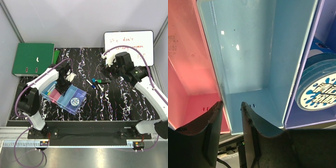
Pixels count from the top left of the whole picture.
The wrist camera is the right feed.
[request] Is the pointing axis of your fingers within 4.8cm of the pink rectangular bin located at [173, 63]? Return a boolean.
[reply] False
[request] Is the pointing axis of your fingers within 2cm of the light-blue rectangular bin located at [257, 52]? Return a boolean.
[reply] False
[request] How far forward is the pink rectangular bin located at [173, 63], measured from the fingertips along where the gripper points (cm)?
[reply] Approximately 6.4cm.
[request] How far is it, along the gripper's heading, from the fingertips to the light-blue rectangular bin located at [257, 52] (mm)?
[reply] Approximately 77mm.
